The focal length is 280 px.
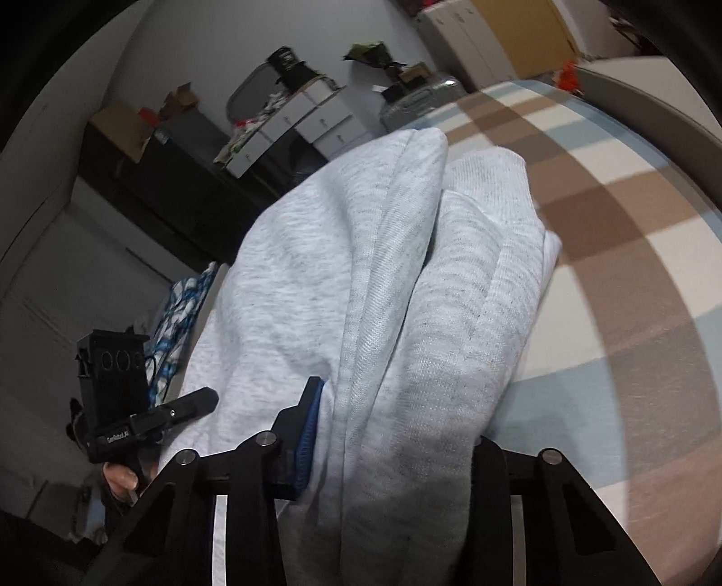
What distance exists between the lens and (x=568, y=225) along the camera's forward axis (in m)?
0.158

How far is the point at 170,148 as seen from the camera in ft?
4.176

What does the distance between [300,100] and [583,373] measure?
5.596 ft

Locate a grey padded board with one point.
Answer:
[654,104]

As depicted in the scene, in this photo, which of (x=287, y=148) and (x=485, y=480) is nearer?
(x=485, y=480)

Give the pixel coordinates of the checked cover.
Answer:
[631, 226]

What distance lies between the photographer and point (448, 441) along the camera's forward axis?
8.6 centimetres

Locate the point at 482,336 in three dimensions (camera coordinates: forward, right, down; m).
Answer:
(0.105, 0.046, 0.010)

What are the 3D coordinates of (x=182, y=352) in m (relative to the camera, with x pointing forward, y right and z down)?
(0.393, -0.316, 0.069)

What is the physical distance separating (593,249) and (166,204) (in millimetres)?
2463

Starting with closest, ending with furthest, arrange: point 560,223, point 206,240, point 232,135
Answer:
point 560,223 → point 232,135 → point 206,240

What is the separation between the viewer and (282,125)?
131.1 cm

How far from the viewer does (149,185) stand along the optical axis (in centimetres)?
148.3

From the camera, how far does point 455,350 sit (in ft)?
0.335

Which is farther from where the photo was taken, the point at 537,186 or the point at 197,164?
the point at 197,164

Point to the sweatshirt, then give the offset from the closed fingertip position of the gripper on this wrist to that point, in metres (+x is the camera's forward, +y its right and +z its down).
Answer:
(383, 280), offset (-0.012, 0.005, -0.050)

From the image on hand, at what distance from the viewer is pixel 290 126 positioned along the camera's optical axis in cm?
132.2

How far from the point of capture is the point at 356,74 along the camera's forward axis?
4.300 ft

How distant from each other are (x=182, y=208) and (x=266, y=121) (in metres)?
1.008

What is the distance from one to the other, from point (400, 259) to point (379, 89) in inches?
66.63
